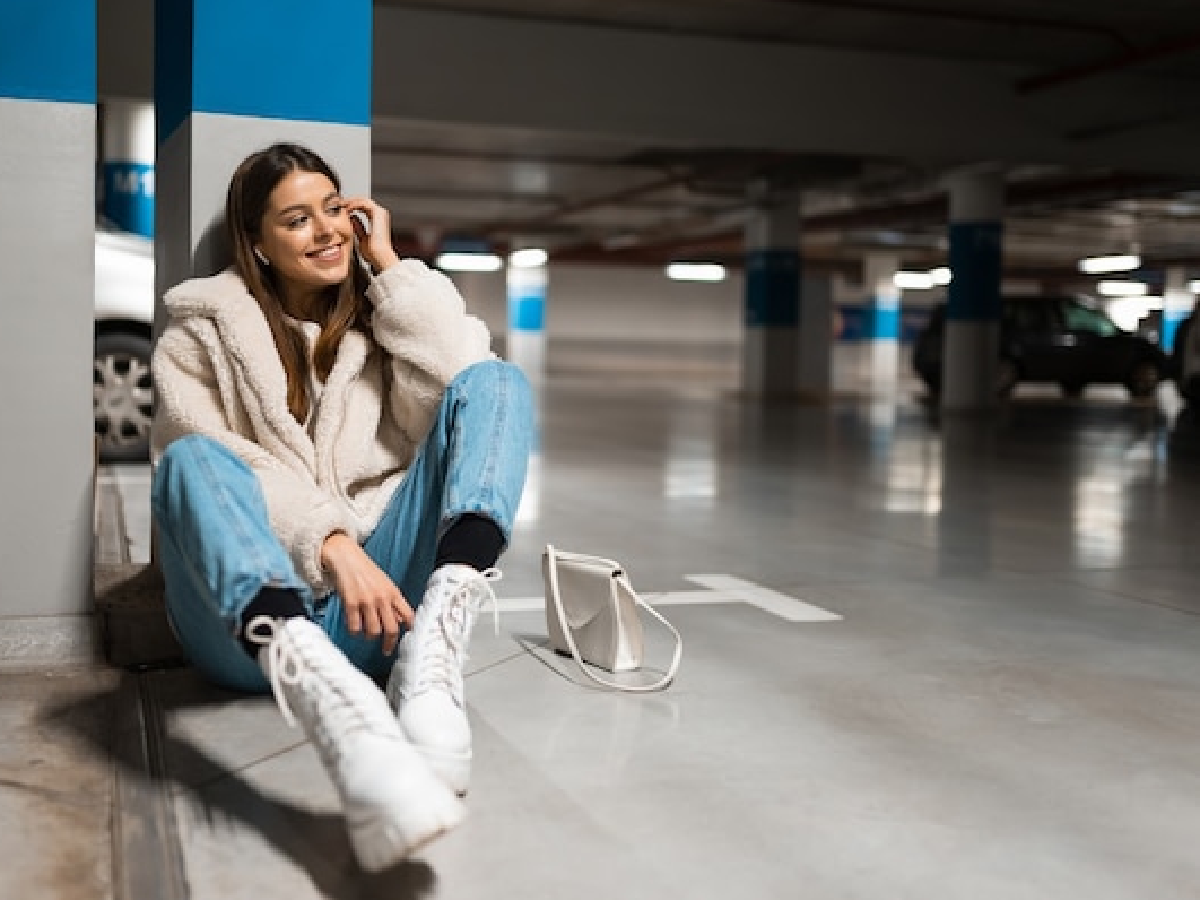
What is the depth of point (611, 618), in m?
2.559
